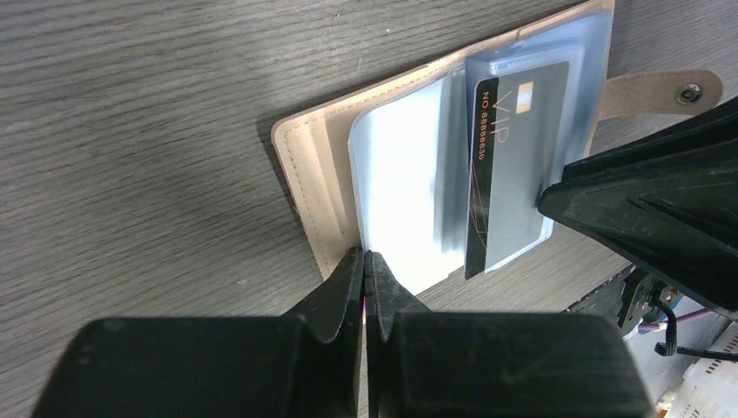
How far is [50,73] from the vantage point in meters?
0.085

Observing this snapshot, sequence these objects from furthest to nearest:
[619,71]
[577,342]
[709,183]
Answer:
[619,71]
[709,183]
[577,342]

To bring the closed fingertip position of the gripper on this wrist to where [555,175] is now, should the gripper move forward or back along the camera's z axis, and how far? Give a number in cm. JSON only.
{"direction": "forward", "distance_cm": 2.5}

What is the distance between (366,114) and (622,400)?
0.109 m

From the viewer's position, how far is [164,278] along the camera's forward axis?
0.120 m

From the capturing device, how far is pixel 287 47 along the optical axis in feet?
0.354

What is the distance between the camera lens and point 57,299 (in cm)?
10.7

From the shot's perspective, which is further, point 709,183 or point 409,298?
point 709,183

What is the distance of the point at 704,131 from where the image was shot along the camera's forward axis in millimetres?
145

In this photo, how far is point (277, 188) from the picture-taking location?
12.6 centimetres

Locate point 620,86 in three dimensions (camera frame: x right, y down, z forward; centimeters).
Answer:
(12.2, -6.0, 18.0)

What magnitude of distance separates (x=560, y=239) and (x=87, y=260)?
243 millimetres

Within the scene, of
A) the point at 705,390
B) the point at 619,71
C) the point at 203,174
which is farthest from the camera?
the point at 705,390

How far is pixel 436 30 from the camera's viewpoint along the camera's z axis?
0.129m

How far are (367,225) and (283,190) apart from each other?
3.7 cm

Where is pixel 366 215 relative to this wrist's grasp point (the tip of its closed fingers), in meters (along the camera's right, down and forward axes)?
(0.002, -0.016, -0.005)

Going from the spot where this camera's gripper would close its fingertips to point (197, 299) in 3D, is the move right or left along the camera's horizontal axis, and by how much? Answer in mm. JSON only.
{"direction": "left", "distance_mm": 56}

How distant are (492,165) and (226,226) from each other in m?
0.101

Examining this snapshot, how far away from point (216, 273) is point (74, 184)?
4.9 centimetres

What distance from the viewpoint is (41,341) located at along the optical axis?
0.360 feet

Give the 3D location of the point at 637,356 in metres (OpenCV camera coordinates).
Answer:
(0.324, 0.177, 0.449)

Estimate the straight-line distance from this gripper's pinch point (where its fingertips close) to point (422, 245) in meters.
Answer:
0.033

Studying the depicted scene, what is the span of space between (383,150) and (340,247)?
4.1cm

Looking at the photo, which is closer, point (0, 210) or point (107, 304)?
point (0, 210)

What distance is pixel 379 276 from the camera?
11.0 cm

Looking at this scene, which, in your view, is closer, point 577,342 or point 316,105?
point 577,342

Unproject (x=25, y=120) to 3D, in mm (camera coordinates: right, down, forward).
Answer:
(-80, -21, 87)
